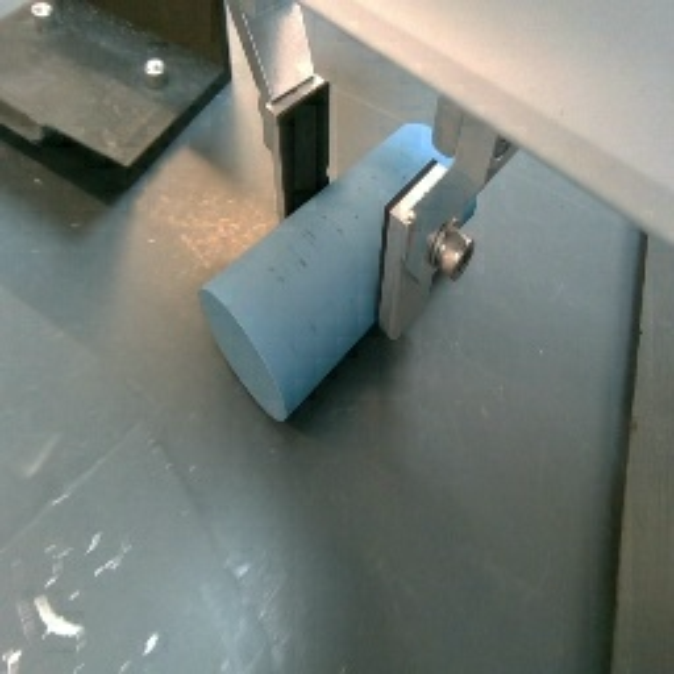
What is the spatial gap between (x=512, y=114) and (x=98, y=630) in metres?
0.130

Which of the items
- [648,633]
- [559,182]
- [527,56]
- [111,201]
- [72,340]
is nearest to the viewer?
[527,56]

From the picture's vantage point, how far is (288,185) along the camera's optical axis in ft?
0.490

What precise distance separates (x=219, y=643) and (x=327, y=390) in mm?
64

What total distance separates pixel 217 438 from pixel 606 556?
0.122m

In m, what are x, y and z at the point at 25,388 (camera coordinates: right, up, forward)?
(-0.100, -0.013, 0.134)

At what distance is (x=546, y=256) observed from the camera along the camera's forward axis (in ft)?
0.577

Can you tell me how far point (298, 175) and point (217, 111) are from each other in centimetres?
8.2

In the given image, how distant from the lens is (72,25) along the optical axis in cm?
21.8

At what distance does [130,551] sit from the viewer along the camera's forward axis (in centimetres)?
11.5

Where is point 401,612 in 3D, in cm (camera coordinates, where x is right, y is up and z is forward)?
(2.0, -5.7, 11.2)

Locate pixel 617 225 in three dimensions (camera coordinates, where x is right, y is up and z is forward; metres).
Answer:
(0.133, 0.039, 0.188)

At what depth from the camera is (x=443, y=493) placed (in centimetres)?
12.8

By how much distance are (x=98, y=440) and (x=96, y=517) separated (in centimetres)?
1.8

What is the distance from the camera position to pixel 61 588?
110 millimetres

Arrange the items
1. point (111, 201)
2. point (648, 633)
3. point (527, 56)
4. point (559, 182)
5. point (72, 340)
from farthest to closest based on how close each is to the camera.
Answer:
point (559, 182), point (111, 201), point (72, 340), point (648, 633), point (527, 56)

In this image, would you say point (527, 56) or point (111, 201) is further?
point (111, 201)

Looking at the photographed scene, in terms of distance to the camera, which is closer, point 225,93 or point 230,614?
point 230,614

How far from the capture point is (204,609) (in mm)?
110

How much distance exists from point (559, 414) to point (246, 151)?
6.13 inches

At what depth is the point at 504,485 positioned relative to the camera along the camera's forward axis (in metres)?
0.130

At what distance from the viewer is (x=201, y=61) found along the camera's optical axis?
0.692ft

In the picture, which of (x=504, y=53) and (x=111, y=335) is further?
(x=111, y=335)
